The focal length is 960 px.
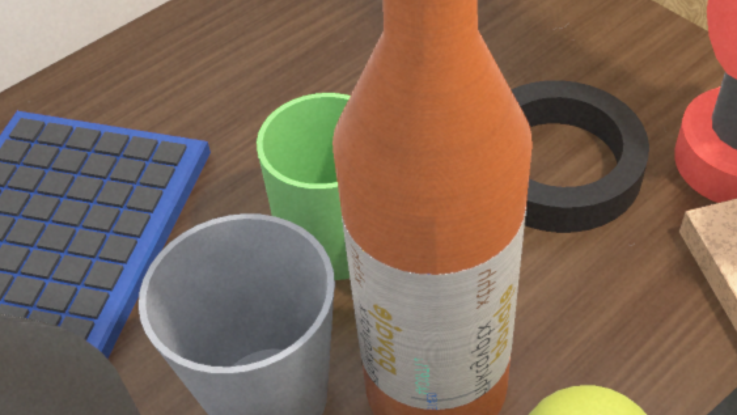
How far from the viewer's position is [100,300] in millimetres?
536

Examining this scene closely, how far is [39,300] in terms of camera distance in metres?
0.538

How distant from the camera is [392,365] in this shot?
17.08 inches

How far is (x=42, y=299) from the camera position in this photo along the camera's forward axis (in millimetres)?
539

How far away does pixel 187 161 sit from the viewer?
1.976ft

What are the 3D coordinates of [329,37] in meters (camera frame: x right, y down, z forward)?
(-0.027, -0.121, 0.691)

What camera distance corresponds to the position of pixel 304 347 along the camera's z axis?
415mm

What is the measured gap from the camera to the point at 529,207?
55.6 cm

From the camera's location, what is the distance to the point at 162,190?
23.16 inches

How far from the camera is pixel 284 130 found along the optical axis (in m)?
0.541

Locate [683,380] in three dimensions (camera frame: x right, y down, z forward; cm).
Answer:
(16.8, 9.2, 49.7)
